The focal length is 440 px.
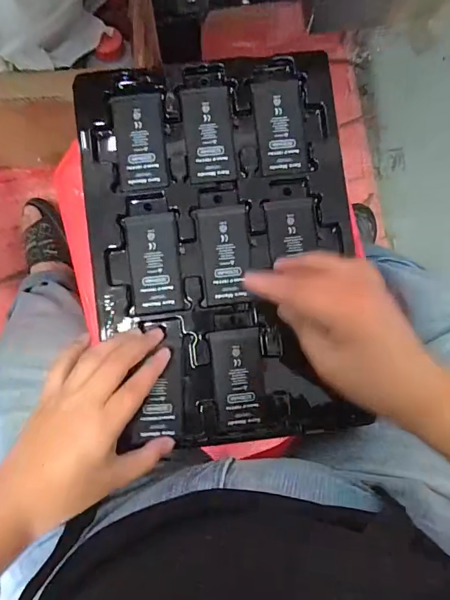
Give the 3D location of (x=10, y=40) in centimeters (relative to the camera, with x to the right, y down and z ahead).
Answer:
(-29.2, -35.2, 59.5)

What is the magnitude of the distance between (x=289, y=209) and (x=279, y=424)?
18.6cm

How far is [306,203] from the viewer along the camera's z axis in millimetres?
385

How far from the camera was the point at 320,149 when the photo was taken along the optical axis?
0.39 metres

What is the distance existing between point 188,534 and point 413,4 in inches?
44.05

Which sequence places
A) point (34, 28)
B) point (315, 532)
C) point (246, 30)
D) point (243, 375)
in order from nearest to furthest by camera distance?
point (315, 532) → point (243, 375) → point (34, 28) → point (246, 30)

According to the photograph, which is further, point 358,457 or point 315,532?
point 358,457

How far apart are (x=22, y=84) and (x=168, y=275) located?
0.48 m

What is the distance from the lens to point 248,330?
14.85 inches

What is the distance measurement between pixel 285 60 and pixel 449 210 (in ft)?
2.48

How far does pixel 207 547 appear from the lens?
260mm

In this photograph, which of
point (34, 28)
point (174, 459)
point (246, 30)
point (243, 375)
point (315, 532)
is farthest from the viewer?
point (246, 30)

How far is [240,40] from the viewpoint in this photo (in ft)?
2.97

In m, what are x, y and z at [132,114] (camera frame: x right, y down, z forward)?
(-0.080, -0.161, 0.381)

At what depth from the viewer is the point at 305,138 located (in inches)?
15.20

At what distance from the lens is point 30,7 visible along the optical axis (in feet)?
1.95

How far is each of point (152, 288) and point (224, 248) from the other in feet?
0.23

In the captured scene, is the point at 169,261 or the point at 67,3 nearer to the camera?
the point at 169,261

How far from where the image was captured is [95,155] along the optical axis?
380 mm

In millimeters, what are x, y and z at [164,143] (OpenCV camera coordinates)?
(-53, -137, 383)

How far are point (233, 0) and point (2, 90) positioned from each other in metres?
0.46

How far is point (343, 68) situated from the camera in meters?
0.94

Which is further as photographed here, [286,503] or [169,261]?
[169,261]
